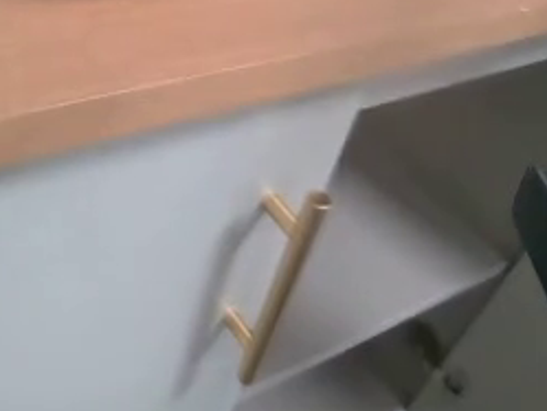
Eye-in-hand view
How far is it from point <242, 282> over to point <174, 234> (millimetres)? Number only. 92
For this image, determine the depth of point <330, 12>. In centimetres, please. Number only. 26.7
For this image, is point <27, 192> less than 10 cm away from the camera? no
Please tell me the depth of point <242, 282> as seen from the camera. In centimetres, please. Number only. 37.5
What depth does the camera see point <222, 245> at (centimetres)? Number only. 32.7
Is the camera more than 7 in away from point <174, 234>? yes
